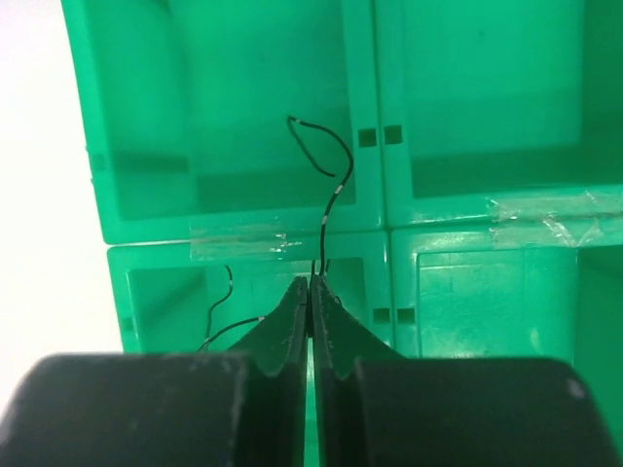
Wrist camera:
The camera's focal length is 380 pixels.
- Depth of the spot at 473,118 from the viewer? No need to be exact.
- Roughly 21 cm
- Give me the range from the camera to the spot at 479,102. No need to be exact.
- Roughly 20 cm
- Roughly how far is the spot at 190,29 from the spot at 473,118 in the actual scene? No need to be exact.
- Roughly 17 cm
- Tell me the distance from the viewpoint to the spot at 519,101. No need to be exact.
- Roughly 20 cm
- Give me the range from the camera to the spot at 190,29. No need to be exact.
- Roughly 21 cm
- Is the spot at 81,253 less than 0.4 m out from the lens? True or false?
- True
